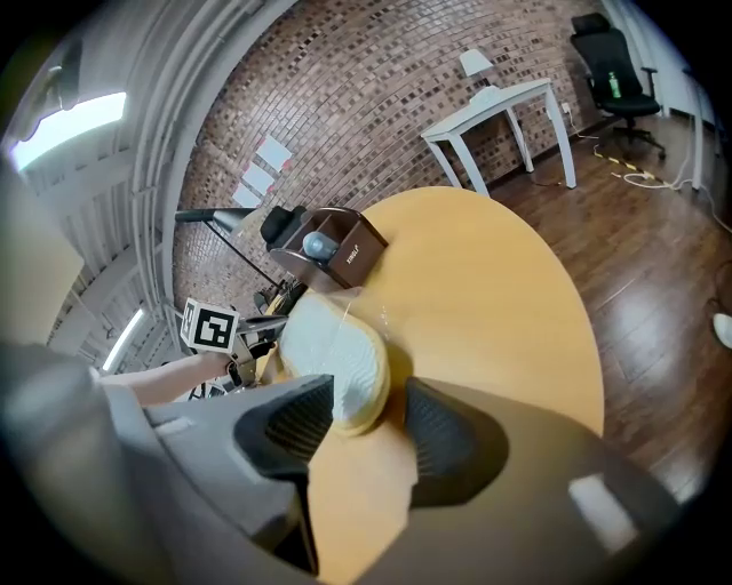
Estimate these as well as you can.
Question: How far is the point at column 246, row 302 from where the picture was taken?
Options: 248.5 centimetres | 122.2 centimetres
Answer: 248.5 centimetres

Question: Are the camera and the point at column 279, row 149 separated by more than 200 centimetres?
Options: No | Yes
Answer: No

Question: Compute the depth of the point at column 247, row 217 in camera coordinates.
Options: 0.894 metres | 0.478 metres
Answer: 0.478 metres

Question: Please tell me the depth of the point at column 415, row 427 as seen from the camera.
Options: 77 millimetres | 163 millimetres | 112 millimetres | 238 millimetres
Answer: 77 millimetres

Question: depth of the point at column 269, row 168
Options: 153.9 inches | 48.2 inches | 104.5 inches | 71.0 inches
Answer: 48.2 inches

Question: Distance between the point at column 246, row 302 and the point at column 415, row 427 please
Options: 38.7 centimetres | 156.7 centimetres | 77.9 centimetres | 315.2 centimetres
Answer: 315.2 centimetres

